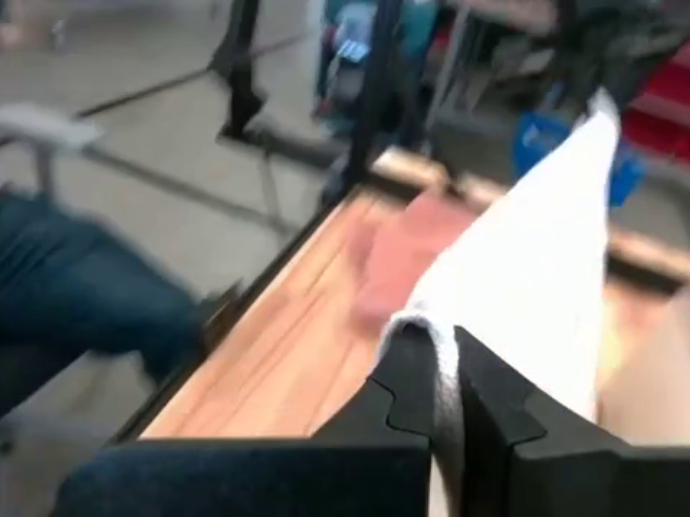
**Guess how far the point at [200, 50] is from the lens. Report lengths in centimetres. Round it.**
374

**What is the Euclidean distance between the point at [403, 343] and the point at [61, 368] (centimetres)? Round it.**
98

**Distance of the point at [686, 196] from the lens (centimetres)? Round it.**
315

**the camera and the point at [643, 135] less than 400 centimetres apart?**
Yes.

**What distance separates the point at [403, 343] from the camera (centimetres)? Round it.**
9

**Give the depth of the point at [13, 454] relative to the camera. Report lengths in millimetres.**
1155

